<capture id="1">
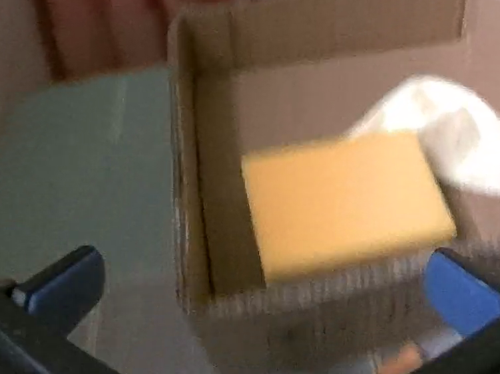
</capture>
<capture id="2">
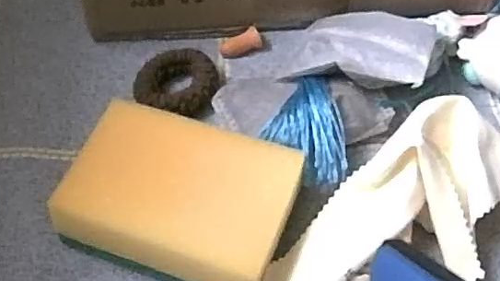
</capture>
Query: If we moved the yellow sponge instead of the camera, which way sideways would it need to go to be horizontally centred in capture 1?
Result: left
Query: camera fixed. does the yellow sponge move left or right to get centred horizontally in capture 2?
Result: right
